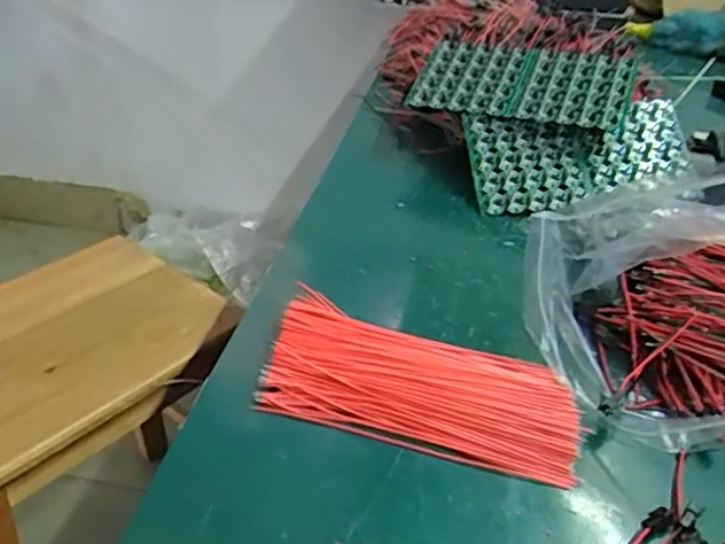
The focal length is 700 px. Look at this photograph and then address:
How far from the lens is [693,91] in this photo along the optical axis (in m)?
0.885

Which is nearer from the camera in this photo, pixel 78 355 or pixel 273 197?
pixel 78 355

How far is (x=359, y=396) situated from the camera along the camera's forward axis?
0.398 metres

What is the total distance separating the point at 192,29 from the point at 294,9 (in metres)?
0.294

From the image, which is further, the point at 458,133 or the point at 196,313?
the point at 196,313

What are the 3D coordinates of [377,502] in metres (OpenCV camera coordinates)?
(0.008, 0.115, 0.352)

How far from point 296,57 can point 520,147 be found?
0.851 meters

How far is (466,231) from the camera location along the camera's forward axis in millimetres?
617

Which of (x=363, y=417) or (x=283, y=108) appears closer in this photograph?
(x=363, y=417)

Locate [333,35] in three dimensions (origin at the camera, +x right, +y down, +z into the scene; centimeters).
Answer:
(-5.3, -42.7, 126.5)

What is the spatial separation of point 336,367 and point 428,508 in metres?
0.097

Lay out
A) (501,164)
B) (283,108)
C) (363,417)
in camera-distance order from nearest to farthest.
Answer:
(363,417) → (501,164) → (283,108)

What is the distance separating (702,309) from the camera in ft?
1.441

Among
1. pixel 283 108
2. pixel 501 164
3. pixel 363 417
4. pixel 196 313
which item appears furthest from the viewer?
pixel 283 108

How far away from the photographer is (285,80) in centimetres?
143.2

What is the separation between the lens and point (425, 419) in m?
0.390

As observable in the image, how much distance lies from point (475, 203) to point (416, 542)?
0.347 m

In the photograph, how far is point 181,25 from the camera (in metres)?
1.513

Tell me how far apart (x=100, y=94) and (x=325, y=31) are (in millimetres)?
662

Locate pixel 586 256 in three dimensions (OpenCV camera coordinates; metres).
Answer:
(0.143, -0.010, 0.448)

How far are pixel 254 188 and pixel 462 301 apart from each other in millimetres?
1037

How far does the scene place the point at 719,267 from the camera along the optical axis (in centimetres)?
45.7

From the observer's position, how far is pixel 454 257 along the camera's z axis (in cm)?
63.9
